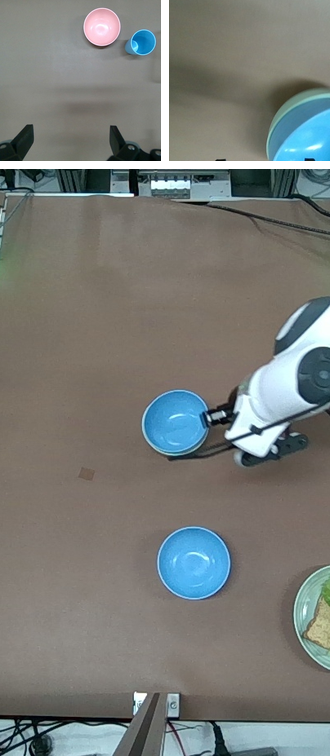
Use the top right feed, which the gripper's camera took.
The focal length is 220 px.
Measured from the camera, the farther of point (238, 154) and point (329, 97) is point (238, 154).
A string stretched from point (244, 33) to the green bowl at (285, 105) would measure 9 cm.
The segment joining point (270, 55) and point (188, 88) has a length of 11 cm.
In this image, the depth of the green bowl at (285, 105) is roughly 25 cm.
